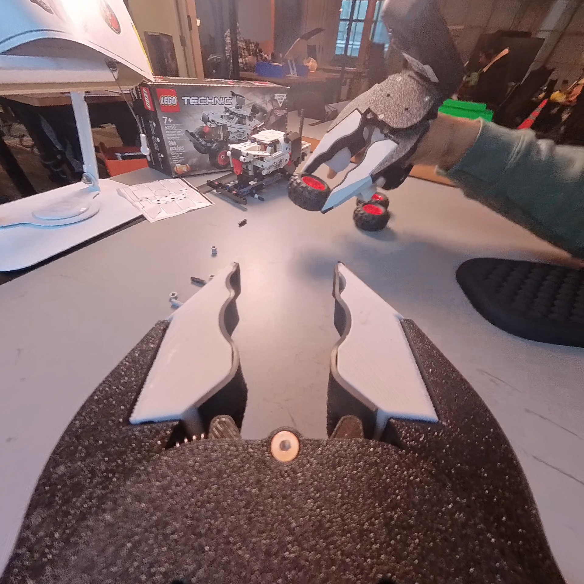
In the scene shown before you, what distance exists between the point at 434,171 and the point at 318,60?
4.759 metres

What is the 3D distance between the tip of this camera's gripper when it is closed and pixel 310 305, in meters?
0.114

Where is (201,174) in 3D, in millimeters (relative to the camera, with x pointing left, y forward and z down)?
(182, 494, -238)

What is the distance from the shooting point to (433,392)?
0.068 m

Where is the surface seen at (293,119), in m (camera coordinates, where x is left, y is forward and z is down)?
(-0.006, 0.808, -0.567)

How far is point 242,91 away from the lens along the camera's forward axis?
0.451 m

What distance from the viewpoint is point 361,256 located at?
1.108 ft

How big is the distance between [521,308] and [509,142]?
190 mm

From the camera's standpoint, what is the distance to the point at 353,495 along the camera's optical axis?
0.045 m

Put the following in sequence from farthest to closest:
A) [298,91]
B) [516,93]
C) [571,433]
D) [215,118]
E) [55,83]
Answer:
[298,91], [516,93], [215,118], [55,83], [571,433]

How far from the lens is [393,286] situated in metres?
0.297

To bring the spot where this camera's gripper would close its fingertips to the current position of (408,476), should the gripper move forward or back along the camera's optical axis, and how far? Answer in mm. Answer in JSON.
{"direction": "back", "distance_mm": 105}

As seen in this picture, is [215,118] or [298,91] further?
[298,91]

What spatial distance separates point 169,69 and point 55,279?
2.055 m

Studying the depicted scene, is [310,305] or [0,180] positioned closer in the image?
[310,305]

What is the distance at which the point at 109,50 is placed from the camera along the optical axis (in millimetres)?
270

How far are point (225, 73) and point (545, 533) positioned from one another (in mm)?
848

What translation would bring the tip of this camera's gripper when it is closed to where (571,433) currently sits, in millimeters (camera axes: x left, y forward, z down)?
(-214, 35, 123)

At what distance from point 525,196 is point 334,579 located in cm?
40.9

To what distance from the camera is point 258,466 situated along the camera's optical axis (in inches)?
1.93

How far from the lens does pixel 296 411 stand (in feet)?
0.598

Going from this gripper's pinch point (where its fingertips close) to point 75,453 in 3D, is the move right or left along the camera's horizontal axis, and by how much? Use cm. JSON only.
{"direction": "left", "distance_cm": 4.8}

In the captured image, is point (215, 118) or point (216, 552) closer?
point (216, 552)

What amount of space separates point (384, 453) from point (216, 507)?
3.4cm

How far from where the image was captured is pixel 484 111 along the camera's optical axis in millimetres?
570

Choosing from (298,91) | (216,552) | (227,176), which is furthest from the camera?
(298,91)

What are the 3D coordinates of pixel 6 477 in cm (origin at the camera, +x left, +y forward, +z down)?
(16.4, 14.1, 10.7)
